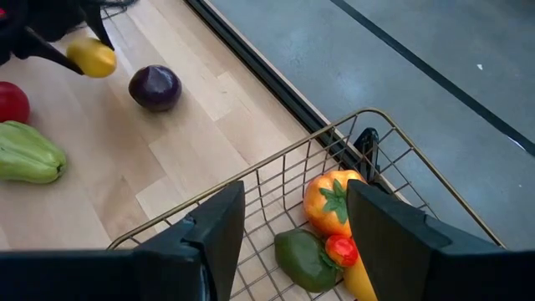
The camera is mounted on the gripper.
Seen from the wrist camera, the orange pepper at x=335, y=204 is offset from the fingertips by 60 mm right.
Depth-wise, along the approach, the orange pepper at x=335, y=204 lies in front of the fingers by 160 mm.
The gripper-frame vertical offset from the gripper line to the orange pepper at x=335, y=204 comes out to 102 mm down.
